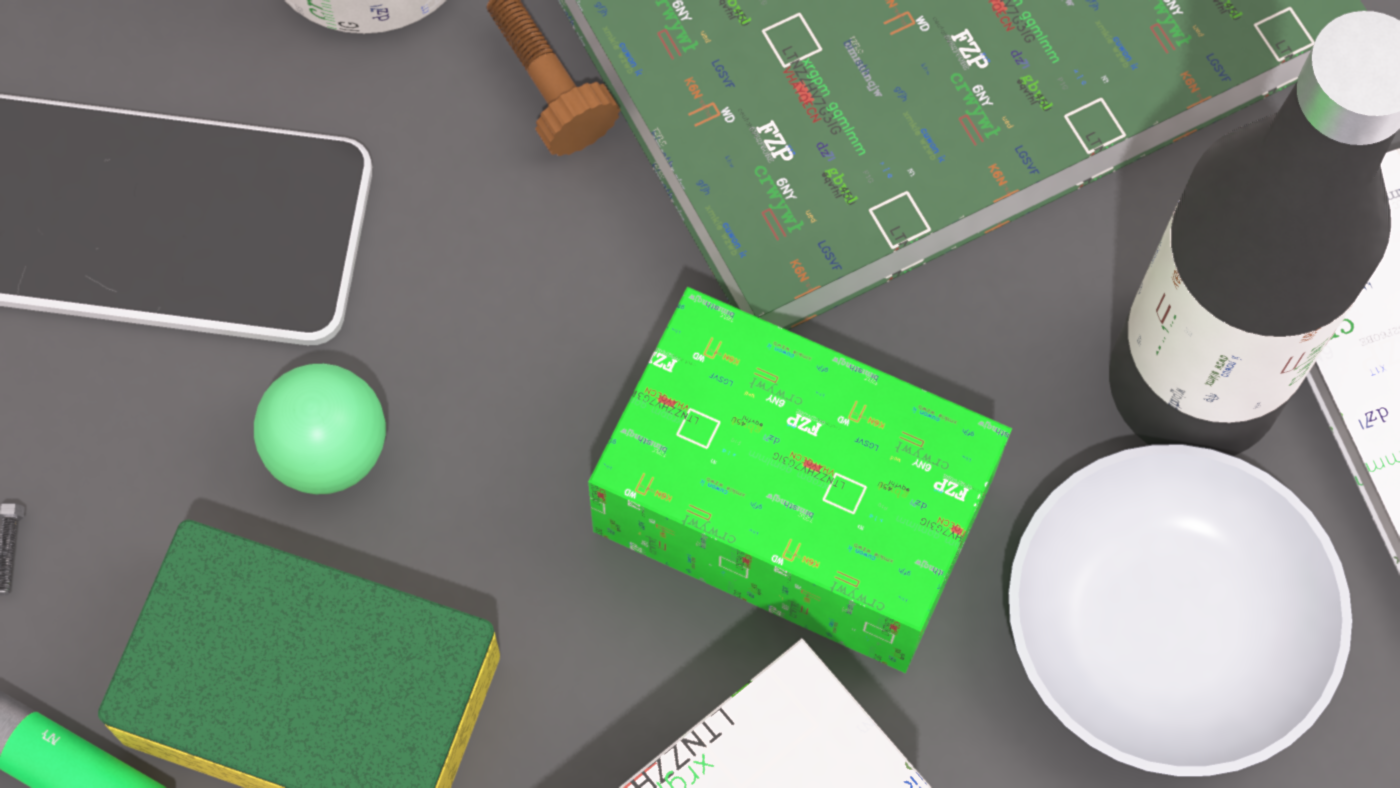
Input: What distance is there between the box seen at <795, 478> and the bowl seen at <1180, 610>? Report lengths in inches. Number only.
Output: 5.6
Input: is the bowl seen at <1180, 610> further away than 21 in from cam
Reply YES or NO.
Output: YES
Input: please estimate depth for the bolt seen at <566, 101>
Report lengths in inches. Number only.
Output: 34.4
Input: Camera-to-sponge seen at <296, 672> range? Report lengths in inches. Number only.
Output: 31.3
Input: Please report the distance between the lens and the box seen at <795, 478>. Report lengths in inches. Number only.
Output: 31.5
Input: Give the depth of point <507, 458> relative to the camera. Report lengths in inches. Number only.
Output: 33.8
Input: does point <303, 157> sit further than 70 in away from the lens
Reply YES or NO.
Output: NO
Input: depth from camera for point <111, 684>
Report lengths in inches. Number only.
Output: 31.2
